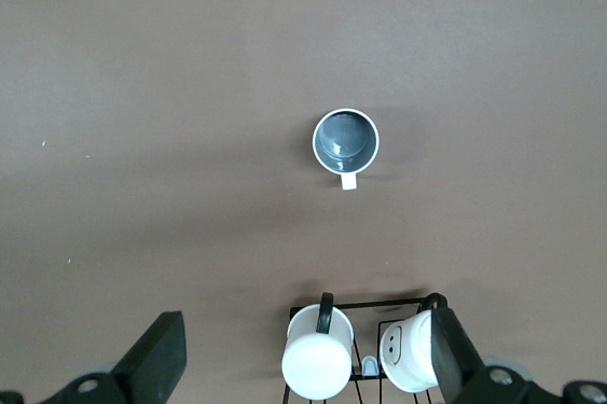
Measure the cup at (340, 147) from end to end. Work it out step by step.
Actual span: about 9.6 cm
Endpoints: (328, 169), (362, 113)
Apparent span = sqrt((362 - 328)^2 + (169 - 113)^2) = 66 px
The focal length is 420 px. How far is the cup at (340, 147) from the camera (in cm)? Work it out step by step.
Depth = focal length * actual span / apparent span = 420 * 9.6 / 66 = 61.1 cm
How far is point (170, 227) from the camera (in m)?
0.64
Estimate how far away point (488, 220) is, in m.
0.64
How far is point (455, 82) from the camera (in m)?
0.60
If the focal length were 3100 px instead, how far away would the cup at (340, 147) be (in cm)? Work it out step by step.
Depth = focal length * actual span / apparent span = 3100 * 9.6 / 66 = 450.9 cm
